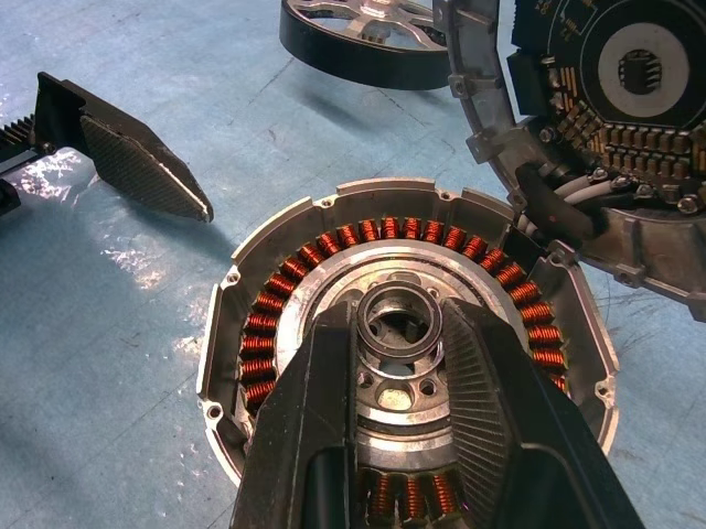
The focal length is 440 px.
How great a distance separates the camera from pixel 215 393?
9.8 cm

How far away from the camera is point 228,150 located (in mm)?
192

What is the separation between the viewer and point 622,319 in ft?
0.465

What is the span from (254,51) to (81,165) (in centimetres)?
10.8

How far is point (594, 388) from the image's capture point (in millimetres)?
97

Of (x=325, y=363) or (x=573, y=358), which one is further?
(x=573, y=358)

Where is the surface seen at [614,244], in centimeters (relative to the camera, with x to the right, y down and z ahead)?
(6.0, -0.5, 9.7)

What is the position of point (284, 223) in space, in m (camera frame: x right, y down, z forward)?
(-0.017, -0.012, 0.121)

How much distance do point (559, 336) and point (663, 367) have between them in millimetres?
55

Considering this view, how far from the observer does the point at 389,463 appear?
9.7cm

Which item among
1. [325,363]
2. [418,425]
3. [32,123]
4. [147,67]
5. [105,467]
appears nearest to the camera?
[325,363]

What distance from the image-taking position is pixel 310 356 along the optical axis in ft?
0.249

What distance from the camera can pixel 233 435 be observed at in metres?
0.096

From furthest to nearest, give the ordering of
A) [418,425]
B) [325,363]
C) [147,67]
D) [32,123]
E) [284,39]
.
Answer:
[147,67] > [284,39] > [32,123] > [418,425] > [325,363]

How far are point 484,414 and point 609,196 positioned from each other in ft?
0.186

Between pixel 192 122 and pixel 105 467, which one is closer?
pixel 105 467

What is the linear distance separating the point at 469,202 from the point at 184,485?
11.5 cm

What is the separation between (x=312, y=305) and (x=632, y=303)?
0.108 m

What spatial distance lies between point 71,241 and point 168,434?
3.46 inches

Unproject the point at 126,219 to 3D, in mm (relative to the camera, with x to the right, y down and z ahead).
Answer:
(-87, -18, 171)

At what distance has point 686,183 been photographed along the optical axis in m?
0.078

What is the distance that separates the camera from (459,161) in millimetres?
186
